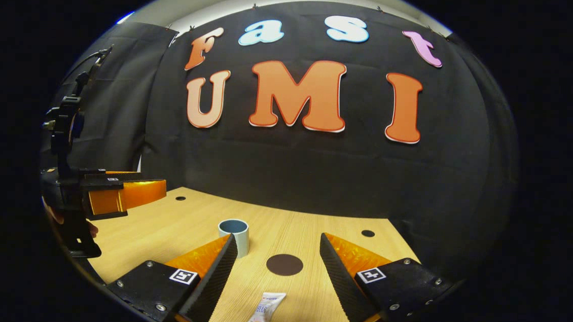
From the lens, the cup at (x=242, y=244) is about 27.1 centimeters away.
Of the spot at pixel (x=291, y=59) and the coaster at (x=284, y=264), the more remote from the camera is the spot at pixel (x=291, y=59).
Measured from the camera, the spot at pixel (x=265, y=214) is 48.3 centimeters away.
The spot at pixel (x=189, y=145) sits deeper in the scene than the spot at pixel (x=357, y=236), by 20.0 centimeters.
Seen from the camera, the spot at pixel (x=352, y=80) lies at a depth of 36.7 centimeters.
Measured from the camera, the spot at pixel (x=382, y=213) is 44.6 centimeters away.
